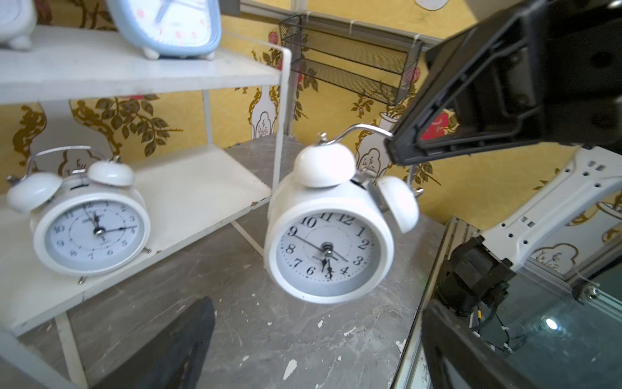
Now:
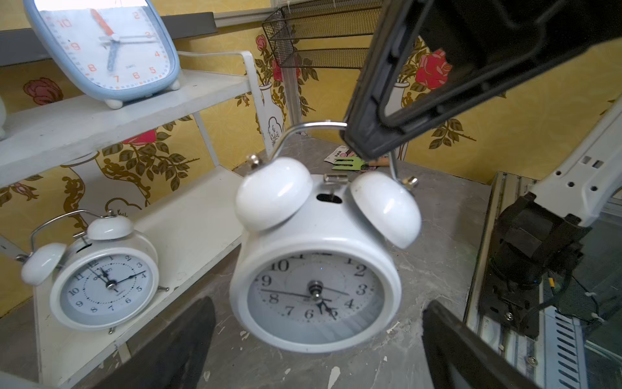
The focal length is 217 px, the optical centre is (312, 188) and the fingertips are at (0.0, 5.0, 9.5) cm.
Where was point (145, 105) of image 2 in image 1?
[180, 65]
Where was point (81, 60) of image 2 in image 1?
[133, 2]
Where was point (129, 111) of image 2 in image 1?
[163, 66]
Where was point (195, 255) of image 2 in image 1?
[182, 224]
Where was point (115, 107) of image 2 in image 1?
[151, 58]
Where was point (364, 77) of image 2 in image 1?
[413, 111]
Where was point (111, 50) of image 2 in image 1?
[164, 3]
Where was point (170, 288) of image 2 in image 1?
[152, 250]
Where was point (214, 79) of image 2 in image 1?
[245, 62]
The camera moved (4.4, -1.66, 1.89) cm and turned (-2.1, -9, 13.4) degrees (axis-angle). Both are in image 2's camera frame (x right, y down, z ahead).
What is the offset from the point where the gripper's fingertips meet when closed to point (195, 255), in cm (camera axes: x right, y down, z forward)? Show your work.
Same point in image 1: (182, 224)
Lens distortion: small
With the camera's turn undone = (182, 224) rotated by (2.1, 9, -13.4) degrees = (235, 237)
Disparity in x = 235 − 195 = 40 px
Pixels from centre = 235 − 312 = -77 px
Depth = (focal length × move right − pixels from centre × move ahead) / disparity = (217 × 4.4 − (-77) × 1.89) / 40 = (954.8 − (-145.53)) / 40 = 1100.33 / 40 = 27.5 cm
Right of the camera ≈ -14.8 cm
Down from the camera ≈ 7.9 cm
From the fingertips = (right, down, depth) − fingertips = (-14.8, 7.9, 27.5) − (0.0, 5.0, 9.5) = (-14.8, 2.9, 18.0) cm
Between the fingers? no
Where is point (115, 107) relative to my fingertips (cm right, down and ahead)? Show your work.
Same point in image 1: (151, 58)
Lens distortion: small
With the camera's turn undone = (151, 58) rotated by (2.1, 9, -13.4) degrees = (173, 95)
Disparity in x = 173 − 115 = 58 px
Pixels from centre = 173 − 312 = -139 px
Depth = (focal length × move right − pixels from centre × move ahead) / disparity = (217 × 4.4 − (-139) × 1.89) / 58 = (954.8 − (-262.71)) / 58 = 1217.51 / 58 = 21.0 cm
Right of the camera ≈ -19.2 cm
Down from the camera ≈ -7.3 cm
From the fingertips = (right, down, depth) − fingertips = (-19.2, -7.3, 21.0) − (0.0, 5.0, 9.5) = (-19.2, -12.3, 11.5) cm
Between the fingers? no
